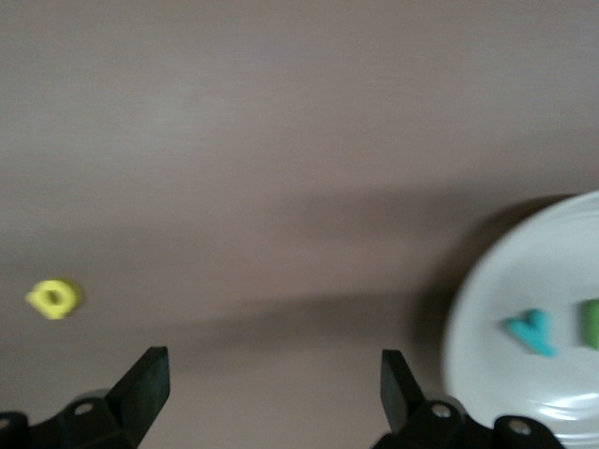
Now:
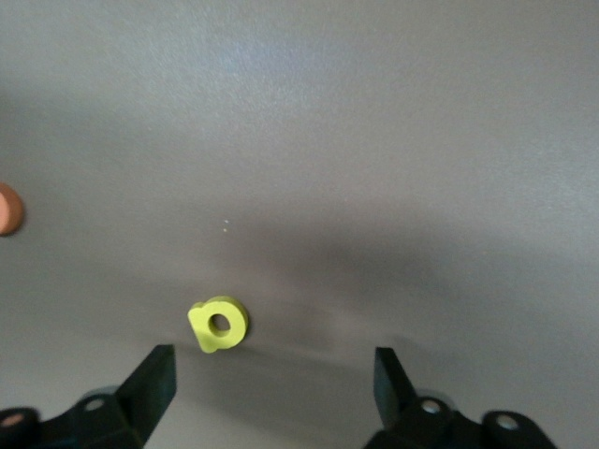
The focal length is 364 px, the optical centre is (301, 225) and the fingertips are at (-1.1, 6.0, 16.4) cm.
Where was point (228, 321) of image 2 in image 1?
[61, 294]
